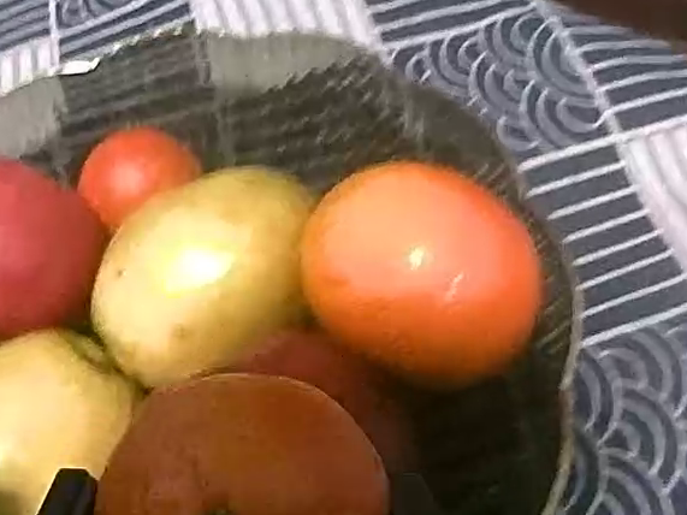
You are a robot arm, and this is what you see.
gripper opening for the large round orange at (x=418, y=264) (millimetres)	64
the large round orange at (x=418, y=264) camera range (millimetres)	176
